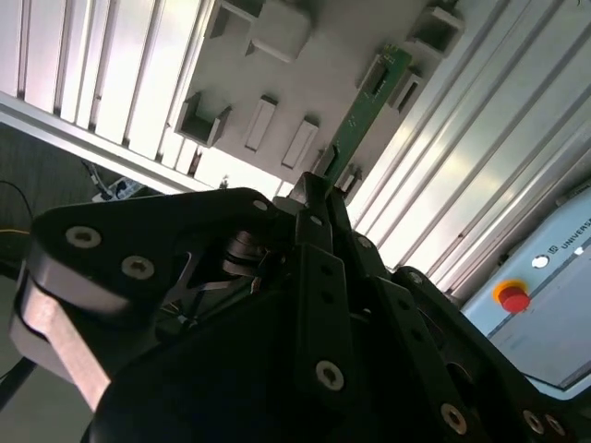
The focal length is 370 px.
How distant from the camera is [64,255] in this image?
2.61 inches

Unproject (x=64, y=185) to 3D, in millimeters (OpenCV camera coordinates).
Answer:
(-905, -132, 1427)

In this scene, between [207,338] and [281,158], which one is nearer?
[207,338]

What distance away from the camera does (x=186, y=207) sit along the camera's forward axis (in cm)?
9.5

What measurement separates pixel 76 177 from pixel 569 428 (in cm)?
161.4

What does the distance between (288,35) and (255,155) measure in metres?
0.193

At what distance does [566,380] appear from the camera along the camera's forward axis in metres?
0.497

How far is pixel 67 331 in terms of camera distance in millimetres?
68

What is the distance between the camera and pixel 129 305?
0.217 feet

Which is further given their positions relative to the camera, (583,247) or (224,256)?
(583,247)

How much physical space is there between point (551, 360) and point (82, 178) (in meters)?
1.521

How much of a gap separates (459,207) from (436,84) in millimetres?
143

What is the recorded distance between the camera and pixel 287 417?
0.200ft

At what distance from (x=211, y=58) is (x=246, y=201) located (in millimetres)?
292

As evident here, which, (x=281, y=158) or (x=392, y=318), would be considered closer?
(x=392, y=318)

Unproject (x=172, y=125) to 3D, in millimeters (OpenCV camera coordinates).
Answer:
(-133, -103, 398)

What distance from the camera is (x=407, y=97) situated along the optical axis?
337 mm

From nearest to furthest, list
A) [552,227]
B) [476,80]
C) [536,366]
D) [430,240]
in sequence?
[476,80] < [552,227] < [430,240] < [536,366]

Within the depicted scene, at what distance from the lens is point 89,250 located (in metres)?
0.070

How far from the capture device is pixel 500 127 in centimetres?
36.7

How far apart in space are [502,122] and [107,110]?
0.414 metres

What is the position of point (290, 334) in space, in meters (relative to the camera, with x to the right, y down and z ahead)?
(-0.001, 0.023, 0.072)

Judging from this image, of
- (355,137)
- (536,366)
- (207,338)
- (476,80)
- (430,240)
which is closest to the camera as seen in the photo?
(207,338)
